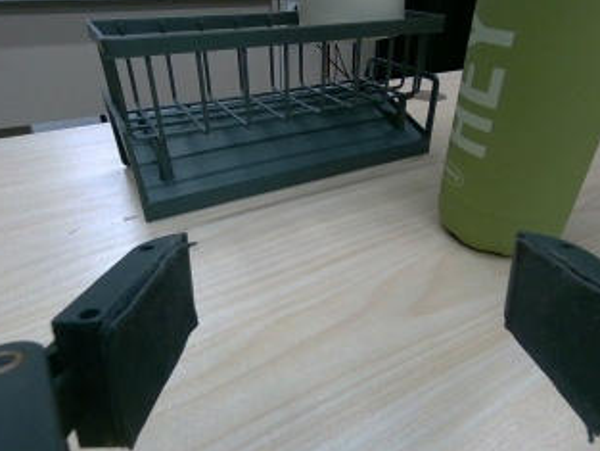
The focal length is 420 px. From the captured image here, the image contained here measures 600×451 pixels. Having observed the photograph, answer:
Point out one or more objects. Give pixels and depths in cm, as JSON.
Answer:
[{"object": "bottle", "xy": [533, 119], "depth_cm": 17.7}, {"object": "basket", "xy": [265, 129], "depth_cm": 31.7}]

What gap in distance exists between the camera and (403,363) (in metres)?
0.164

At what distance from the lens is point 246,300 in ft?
0.650

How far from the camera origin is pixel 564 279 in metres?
0.075

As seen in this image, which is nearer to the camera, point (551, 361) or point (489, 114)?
point (551, 361)

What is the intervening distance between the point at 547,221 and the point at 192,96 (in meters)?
1.572

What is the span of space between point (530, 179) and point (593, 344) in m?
0.142

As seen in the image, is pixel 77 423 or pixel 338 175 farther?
pixel 338 175

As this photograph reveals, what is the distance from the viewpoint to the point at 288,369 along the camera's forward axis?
0.163 metres

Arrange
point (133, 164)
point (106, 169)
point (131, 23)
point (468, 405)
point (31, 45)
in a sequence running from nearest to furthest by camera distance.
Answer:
point (468, 405) < point (133, 164) < point (131, 23) < point (106, 169) < point (31, 45)

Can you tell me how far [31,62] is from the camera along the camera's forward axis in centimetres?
130.3

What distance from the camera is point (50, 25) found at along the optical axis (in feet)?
4.192

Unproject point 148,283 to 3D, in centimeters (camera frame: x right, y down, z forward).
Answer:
(-2.7, 1.0, 7.7)

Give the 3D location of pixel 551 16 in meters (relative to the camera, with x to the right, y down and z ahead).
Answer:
(0.098, -0.081, 0.156)

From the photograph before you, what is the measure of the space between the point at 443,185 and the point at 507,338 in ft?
0.300

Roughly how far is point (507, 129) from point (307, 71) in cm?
169.7

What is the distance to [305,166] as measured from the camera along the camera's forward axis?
298 mm

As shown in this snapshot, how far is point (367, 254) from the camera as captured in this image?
0.745 feet
